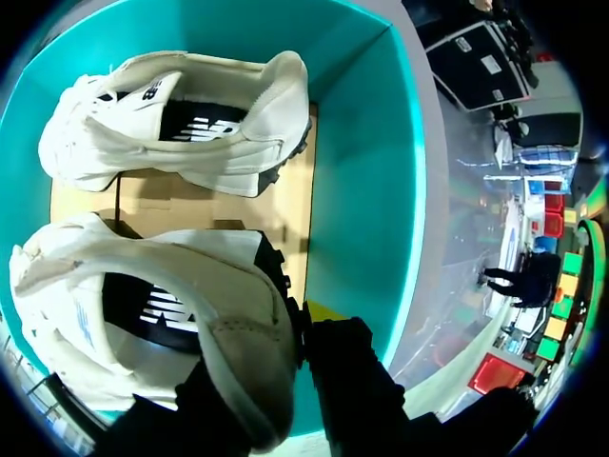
Q: The point at (212, 212) vs the point at (192, 88): is the first one nearer the camera?
A: no
Q: How far back from the lens is the point at (220, 186) (inches)?
A: approx. 6.5 inches
Q: Okay, the point at (243, 91) versus the point at (405, 89): which one's closer to the camera?
A: the point at (405, 89)
Q: Need depth of the point at (295, 229) from the camera. Give it in inches.
A: approx. 8.1 inches
